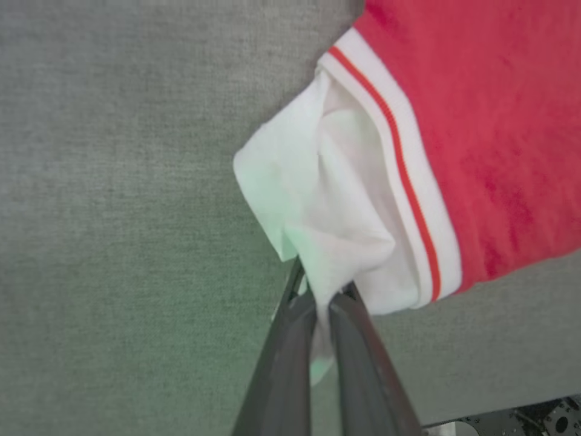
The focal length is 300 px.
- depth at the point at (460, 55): 112 mm
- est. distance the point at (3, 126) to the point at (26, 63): 24 mm
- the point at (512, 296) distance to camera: 134 mm
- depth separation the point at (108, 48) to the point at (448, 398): 30 mm
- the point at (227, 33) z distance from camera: 112 mm
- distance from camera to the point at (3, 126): 110 mm
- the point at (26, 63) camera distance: 108 mm
